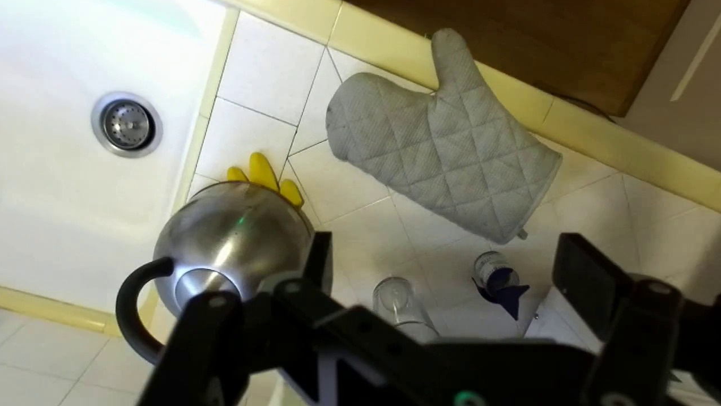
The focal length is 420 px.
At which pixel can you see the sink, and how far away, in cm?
(60, 225), 58.9 cm

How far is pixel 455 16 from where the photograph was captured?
130.2cm

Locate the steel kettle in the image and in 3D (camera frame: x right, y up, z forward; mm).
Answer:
(238, 236), at (-135, -37, 463)

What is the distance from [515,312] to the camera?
1.987 ft

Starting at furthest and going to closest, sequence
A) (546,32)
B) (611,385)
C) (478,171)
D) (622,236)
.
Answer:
1. (546,32)
2. (622,236)
3. (478,171)
4. (611,385)

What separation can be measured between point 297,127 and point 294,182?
0.244 feet

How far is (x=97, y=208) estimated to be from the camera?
1.914 feet

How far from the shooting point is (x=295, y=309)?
10.5 cm

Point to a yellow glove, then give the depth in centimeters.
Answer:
(261, 171), 54.6 centimeters

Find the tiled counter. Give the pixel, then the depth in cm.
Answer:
[361,236], 60.7 cm

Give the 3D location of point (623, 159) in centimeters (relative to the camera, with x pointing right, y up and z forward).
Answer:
(37.6, 6.3, 59.2)

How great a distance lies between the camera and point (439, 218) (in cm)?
60.6

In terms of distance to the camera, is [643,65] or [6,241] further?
[643,65]

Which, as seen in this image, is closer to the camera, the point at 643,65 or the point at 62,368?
the point at 62,368

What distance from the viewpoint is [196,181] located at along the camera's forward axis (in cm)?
56.2

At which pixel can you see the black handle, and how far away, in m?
[126,310], 0.386 m

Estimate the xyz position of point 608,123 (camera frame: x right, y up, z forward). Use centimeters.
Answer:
(34.3, 11.0, 57.3)

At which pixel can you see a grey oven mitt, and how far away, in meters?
(440, 139), 0.523 meters

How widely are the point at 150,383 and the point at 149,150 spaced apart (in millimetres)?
544

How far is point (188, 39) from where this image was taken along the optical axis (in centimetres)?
51.0

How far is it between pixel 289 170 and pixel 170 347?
48.3 cm

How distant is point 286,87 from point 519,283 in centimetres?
42.0

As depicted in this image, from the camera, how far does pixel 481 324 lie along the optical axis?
0.677 m
